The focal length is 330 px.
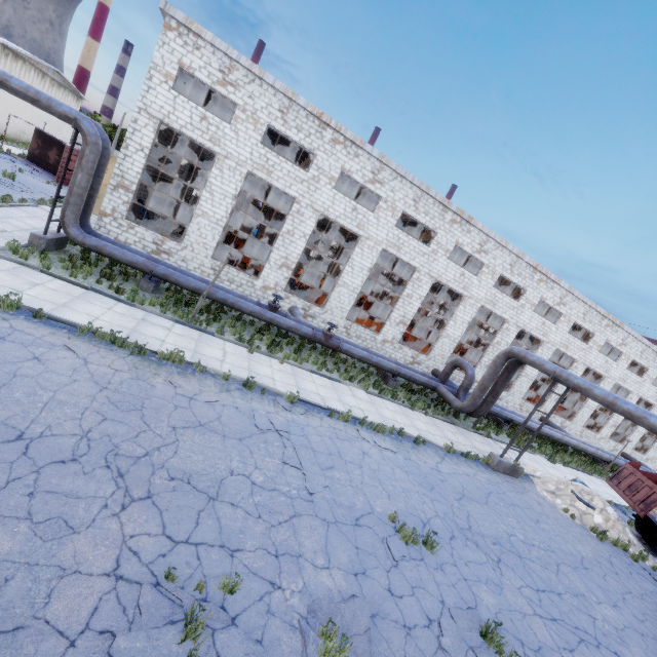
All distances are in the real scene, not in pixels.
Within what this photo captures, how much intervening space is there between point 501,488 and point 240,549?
468 inches

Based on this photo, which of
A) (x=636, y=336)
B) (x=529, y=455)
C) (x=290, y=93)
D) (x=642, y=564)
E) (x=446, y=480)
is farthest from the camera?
(x=636, y=336)

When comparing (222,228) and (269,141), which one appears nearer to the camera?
(222,228)

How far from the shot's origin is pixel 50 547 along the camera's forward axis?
4.34m

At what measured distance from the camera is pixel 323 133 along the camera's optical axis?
17.8m

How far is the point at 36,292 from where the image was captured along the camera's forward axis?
391 inches

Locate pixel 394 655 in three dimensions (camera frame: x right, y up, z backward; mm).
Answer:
(1050, -5187, -5211)

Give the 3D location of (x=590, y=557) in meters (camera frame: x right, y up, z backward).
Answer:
(9.21, -8.06, -11.54)

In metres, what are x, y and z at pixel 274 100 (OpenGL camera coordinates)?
(-2.74, 11.62, -16.72)

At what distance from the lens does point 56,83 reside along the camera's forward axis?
37500mm

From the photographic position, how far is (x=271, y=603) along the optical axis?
16.5 feet

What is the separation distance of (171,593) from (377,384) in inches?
560

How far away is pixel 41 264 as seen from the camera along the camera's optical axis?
11.5m

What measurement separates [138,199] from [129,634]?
853 inches

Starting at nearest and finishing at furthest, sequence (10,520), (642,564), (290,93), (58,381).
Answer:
1. (10,520)
2. (58,381)
3. (642,564)
4. (290,93)

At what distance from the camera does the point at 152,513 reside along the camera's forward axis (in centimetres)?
541

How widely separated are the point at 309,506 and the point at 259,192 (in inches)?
1285

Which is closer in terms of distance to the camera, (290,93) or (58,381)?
(58,381)

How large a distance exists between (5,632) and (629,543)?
20190mm

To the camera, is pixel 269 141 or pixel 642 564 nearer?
pixel 642 564

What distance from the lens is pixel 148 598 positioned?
14.0 ft

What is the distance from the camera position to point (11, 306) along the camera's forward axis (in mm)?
8453

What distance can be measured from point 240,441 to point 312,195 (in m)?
14.8
